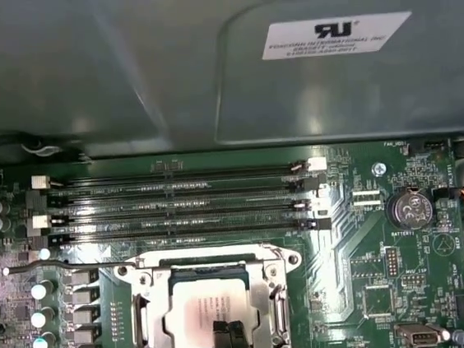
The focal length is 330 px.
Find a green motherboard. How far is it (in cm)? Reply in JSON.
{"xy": [368, 211], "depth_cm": 18.1}
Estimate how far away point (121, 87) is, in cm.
10.1
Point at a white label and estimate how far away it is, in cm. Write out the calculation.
Location: (361, 33)
Endpoints: (266, 41), (394, 31)
Apparent size = √((394 - 266)² + (41 - 31)²) = 128 px
Physical size ≈ 3.0 cm
Depth = focal length × physical size / apparent size = 330 × 3.0 / 128 = 7.7 cm
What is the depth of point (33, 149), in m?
0.160
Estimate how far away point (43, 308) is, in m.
0.179
